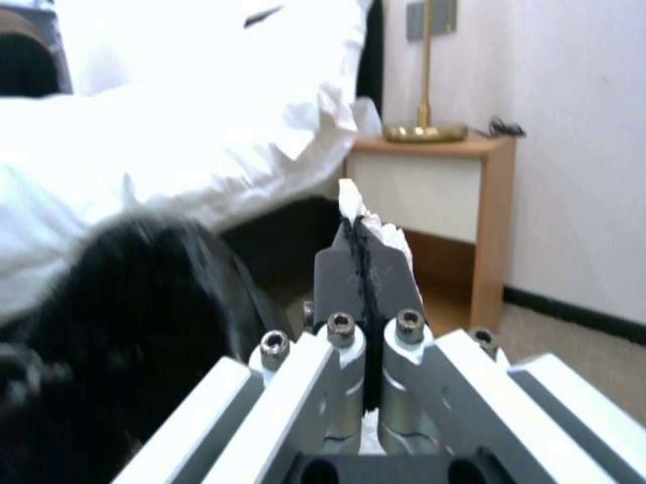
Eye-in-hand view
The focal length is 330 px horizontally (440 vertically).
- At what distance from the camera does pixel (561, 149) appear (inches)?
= 38.0
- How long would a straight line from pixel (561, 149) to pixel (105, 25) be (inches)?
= 126.2
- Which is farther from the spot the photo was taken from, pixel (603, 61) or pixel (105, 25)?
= pixel (105, 25)
